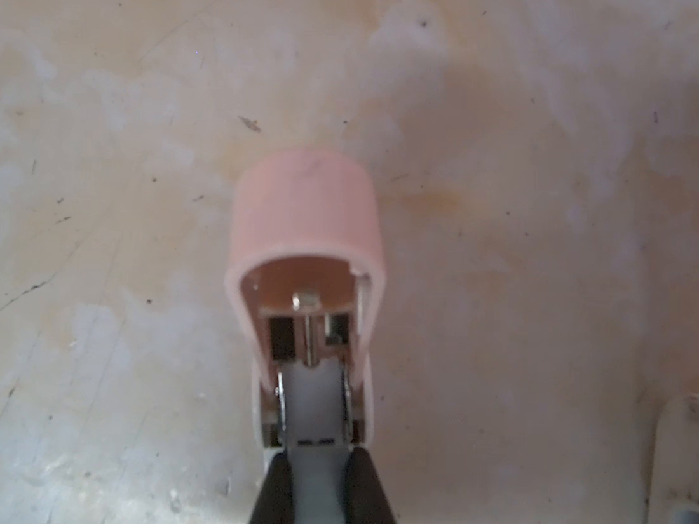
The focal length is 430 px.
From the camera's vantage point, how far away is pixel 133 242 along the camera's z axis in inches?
4.62

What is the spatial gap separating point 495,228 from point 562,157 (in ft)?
0.091

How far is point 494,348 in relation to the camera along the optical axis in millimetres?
127

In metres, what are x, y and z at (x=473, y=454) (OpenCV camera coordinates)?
(0.034, 0.050, 0.126)

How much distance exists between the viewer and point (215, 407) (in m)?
0.120

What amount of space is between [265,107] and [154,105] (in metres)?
0.032

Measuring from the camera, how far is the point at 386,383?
124 millimetres

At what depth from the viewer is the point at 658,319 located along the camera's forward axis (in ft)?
0.430

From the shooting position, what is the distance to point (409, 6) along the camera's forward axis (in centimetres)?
12.4

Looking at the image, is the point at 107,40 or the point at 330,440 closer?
the point at 330,440

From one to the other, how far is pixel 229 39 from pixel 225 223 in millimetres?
51

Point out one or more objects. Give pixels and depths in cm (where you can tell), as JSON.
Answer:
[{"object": "table", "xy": [25, 260], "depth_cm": 11.4}, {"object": "stapler", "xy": [305, 234]}, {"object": "staples", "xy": [316, 498], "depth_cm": 9.0}]

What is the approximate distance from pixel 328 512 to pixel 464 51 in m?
0.118

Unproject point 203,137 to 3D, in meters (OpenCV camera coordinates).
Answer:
(-0.043, -0.034, 0.119)

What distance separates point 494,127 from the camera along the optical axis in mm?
127

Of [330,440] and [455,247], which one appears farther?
[455,247]

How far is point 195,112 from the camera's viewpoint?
0.390ft
